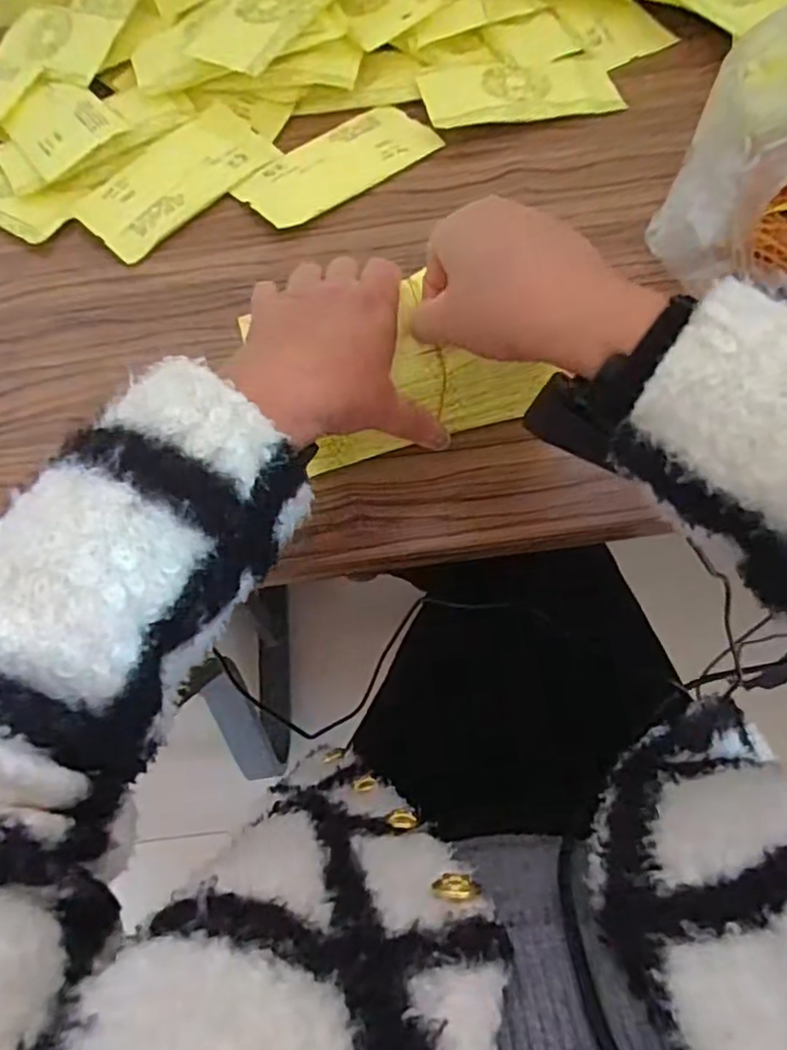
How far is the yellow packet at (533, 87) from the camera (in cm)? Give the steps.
Opposite edges: (422, 100), (615, 84)
Real span ~ 17.3 cm
Span in pixels = sqrt((615 - 422)**2 + (100 - 84)**2) = 194 px
Focal length ~ 650 px
Depth = focal length * real span / span in pixels = 650 * 17.3 / 194 = 58.0 cm
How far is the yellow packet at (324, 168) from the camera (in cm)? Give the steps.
Opposite edges: (254, 211), (422, 123)
Real span ~ 16.5 cm
Span in pixels = sqrt((422 - 254)**2 + (211 - 123)**2) = 190 px
Depth = focal length * real span / span in pixels = 650 * 16.5 / 190 = 56.4 cm
